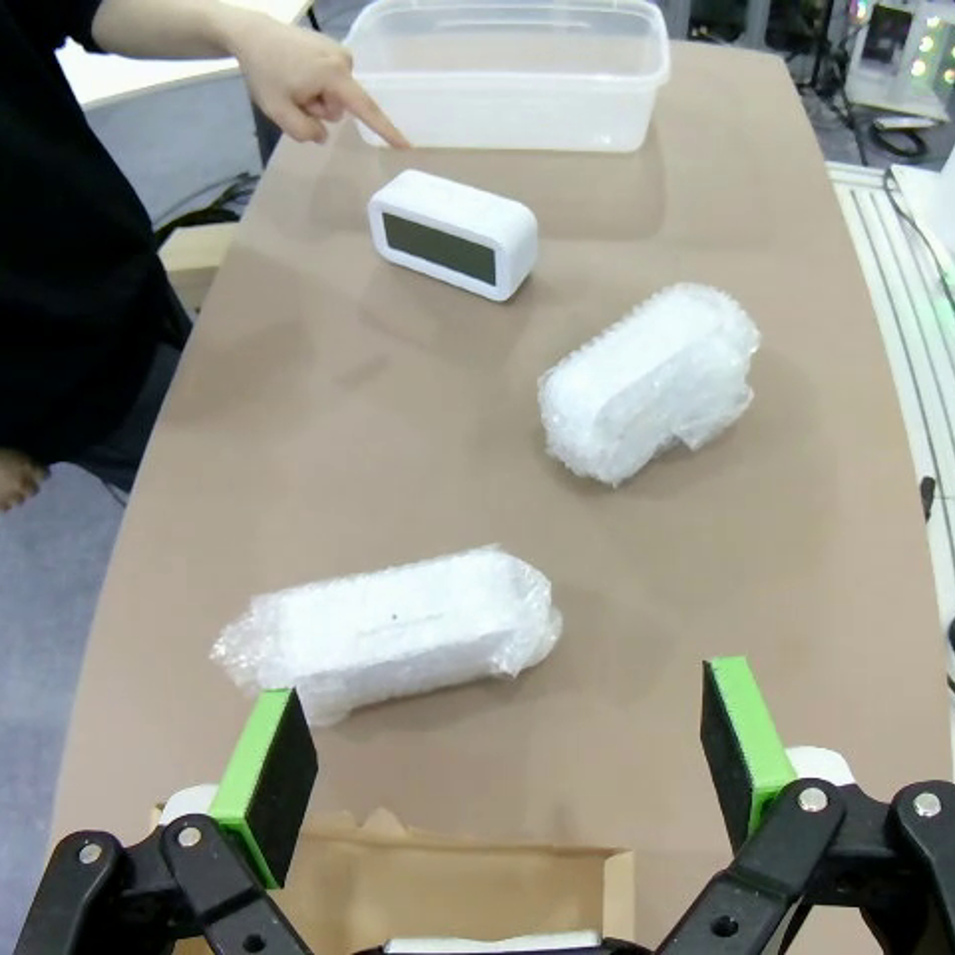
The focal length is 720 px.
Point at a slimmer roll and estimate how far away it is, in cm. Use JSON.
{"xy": [386, 633], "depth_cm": 37.1}
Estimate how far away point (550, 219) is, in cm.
62.8
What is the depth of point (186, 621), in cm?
46.2
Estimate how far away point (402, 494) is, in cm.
50.0
